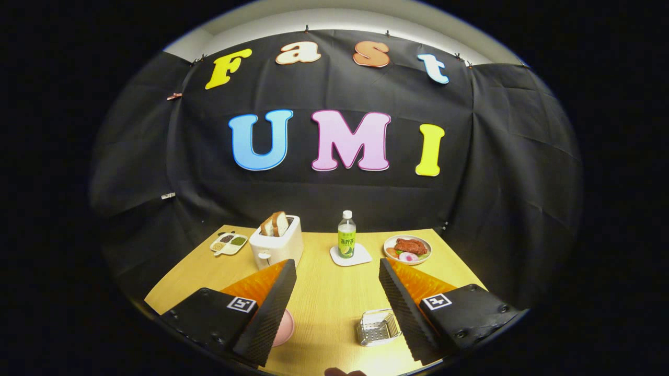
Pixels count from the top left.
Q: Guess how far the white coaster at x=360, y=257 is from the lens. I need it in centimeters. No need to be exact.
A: ~59 centimeters
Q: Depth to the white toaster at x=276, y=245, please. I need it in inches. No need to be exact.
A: ~17 inches
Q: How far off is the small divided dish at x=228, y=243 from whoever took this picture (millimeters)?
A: ~631 millimeters
